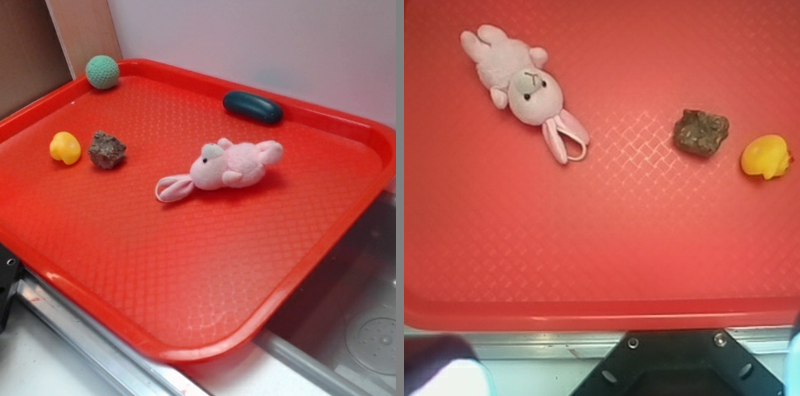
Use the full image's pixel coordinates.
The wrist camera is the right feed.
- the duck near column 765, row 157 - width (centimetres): 3.5
